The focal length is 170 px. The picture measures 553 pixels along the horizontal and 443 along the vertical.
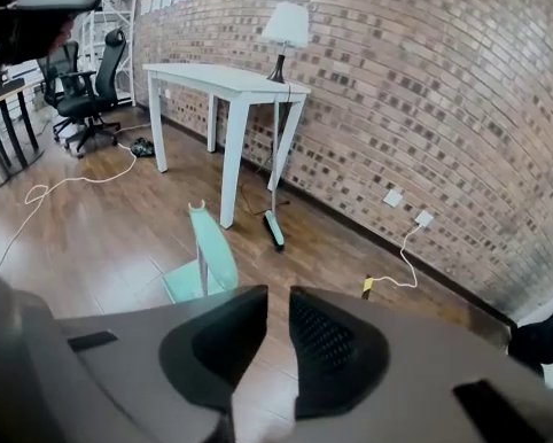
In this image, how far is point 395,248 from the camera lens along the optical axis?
1076 millimetres

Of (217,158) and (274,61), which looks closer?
(274,61)

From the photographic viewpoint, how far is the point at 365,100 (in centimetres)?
69.4

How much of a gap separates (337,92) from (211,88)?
65.8 centimetres

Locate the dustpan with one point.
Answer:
(201,267)

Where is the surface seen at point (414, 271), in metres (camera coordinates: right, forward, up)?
(0.986, 1.043, -0.387)

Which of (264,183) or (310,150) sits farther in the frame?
(264,183)

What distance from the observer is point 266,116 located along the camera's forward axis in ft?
3.364

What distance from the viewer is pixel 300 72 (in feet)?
2.489

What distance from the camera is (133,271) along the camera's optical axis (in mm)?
661

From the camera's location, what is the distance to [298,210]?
1.196 metres

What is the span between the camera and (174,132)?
155.2cm

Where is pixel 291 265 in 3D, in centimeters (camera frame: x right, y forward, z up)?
(8.1, 90.5, -23.4)

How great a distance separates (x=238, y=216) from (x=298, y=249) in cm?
41.2

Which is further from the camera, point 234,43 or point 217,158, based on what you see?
point 217,158

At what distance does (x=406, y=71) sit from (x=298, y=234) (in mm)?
1057

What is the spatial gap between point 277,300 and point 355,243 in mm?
656

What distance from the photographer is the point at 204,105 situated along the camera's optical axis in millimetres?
1223
